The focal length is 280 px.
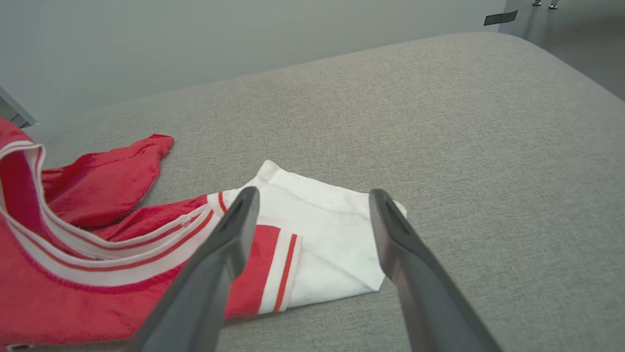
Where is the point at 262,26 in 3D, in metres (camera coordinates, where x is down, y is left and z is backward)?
(-0.315, 0.106, -0.567)

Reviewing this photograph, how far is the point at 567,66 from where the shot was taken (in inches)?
13.02

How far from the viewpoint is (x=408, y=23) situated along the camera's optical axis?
58.6cm

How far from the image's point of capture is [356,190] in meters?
0.230

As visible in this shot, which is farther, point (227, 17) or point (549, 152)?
point (227, 17)

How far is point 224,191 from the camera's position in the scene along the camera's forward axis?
229 millimetres

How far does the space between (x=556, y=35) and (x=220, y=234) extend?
168.4 centimetres

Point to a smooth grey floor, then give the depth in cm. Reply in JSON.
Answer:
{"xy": [592, 31], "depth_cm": 116.1}

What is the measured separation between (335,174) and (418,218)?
0.075 m

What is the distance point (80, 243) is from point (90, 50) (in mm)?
601

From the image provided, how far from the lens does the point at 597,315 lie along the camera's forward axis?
159 millimetres

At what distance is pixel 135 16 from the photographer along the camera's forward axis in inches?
20.99

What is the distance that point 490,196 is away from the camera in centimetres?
21.3

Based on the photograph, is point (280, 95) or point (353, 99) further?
point (280, 95)

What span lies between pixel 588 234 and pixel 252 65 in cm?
62.4

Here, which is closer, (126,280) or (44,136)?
(126,280)

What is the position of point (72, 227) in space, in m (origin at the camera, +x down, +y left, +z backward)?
(0.038, 0.175, -0.191)

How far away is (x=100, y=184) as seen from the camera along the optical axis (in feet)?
0.837
